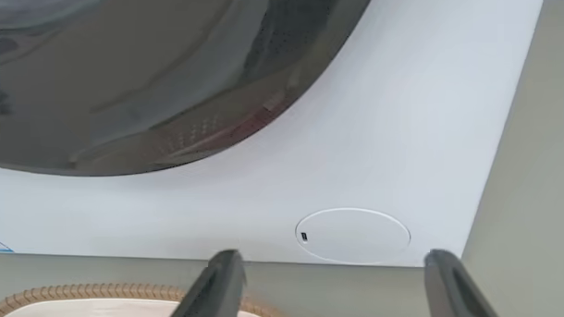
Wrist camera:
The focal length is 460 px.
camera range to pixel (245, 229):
417 mm.
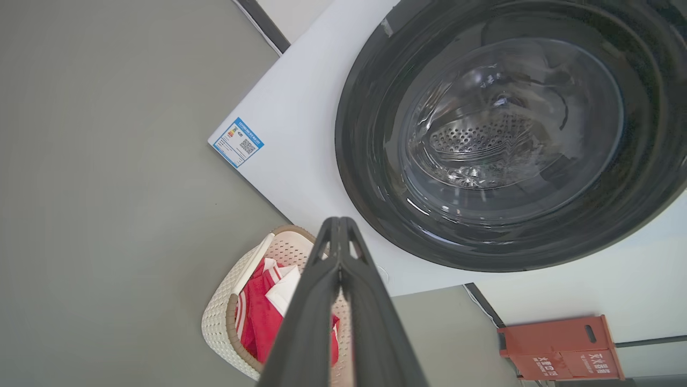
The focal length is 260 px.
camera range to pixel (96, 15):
518 mm.
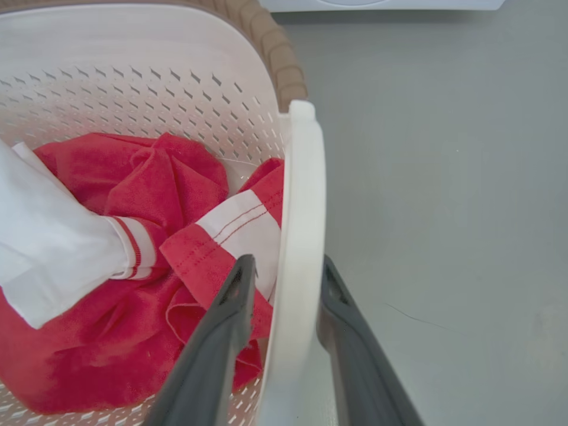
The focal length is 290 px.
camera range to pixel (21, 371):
144 mm.
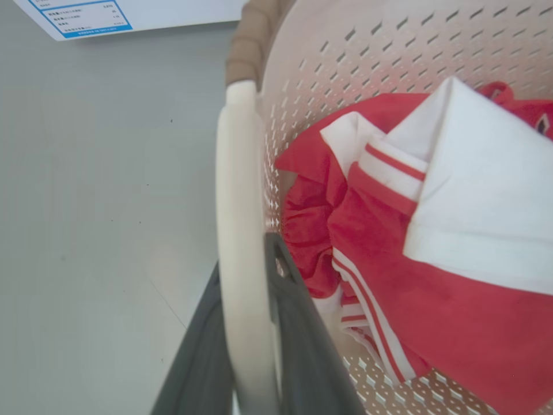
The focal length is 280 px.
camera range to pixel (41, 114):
220 mm.
